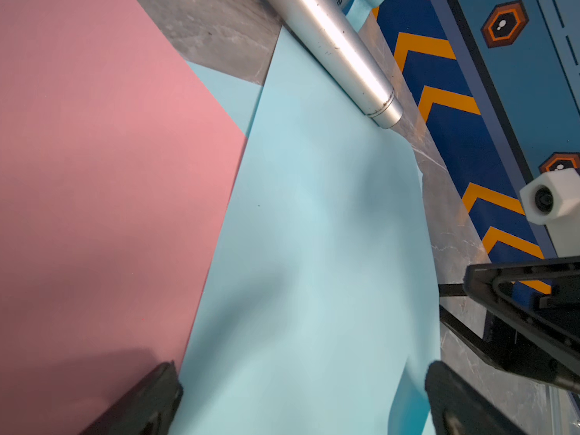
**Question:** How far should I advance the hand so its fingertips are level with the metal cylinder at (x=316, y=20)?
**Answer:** 6.6 in

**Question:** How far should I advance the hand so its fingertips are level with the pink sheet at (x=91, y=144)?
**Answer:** 1.6 in

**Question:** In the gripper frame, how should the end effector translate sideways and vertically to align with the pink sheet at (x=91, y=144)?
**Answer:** 3.2 in left, then 2.7 in up

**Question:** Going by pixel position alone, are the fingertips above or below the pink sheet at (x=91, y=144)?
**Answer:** below

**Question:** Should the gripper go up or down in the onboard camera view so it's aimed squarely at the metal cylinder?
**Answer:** up

